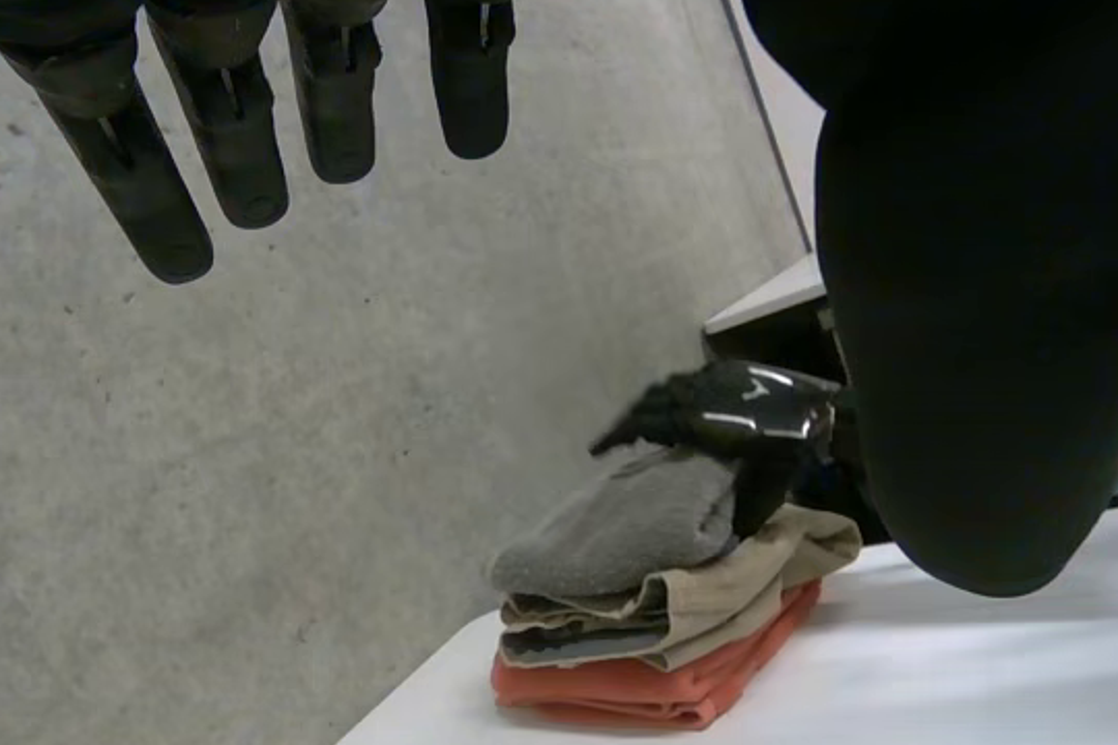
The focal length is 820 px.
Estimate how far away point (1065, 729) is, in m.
0.41
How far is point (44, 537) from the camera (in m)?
0.60
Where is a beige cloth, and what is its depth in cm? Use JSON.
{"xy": [686, 611], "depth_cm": 49.7}
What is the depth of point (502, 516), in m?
1.04
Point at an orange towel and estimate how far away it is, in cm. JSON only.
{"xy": [603, 694], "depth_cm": 56.5}
